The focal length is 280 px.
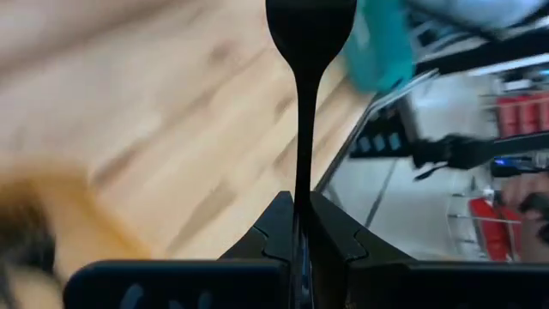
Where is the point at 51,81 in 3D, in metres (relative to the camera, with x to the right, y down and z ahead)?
(-0.187, -0.063, 0.228)

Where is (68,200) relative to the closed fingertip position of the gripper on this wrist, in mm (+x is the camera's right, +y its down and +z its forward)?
(-185, 18, 121)

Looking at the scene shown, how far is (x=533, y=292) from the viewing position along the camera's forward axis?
0.036 meters

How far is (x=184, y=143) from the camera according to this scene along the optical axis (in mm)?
312

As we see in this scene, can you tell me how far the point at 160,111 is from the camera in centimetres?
29.5

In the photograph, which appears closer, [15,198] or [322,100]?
[15,198]

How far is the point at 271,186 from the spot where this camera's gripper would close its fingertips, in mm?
301

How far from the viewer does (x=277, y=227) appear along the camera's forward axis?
7.4cm

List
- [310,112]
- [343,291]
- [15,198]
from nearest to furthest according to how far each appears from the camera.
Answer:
[343,291] → [310,112] → [15,198]

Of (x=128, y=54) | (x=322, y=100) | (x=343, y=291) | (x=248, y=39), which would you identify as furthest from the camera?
(x=322, y=100)

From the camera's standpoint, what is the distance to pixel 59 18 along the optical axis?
0.235m

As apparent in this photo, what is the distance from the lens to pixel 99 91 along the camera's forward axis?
0.831ft

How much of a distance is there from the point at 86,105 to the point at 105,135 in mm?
30

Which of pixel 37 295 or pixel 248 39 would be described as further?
pixel 248 39

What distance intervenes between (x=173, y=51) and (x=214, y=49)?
5.9 centimetres

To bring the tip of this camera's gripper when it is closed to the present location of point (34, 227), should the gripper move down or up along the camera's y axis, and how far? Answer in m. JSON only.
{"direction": "down", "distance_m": 0.036}

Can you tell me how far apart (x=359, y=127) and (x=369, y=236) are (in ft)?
2.084

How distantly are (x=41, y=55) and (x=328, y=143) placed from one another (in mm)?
420

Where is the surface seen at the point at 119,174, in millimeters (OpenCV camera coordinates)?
(-148, 17, 261)

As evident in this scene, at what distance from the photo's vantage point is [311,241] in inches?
3.31

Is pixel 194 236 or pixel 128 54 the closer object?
pixel 128 54

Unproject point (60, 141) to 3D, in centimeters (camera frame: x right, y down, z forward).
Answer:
(-18.0, -1.3, 23.0)

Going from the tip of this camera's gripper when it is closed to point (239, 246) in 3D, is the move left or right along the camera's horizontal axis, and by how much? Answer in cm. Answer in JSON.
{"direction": "left", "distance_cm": 1.9}

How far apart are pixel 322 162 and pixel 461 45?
1.172 ft

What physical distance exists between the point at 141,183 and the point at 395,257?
0.268 metres

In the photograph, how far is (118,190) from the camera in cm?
26.0

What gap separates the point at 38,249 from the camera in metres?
0.214
